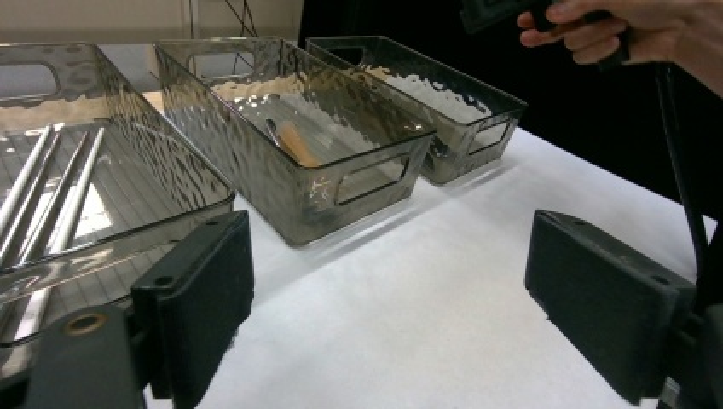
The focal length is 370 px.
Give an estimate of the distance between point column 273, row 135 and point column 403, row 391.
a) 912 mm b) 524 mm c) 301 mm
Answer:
c)
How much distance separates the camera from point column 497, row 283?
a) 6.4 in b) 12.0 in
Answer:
b)
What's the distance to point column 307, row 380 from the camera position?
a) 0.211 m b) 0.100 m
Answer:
a)
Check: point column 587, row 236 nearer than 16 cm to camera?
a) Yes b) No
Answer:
a)
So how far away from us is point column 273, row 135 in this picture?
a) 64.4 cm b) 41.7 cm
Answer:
b)
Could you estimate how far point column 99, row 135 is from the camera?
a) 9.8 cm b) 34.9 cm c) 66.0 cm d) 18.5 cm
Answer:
b)
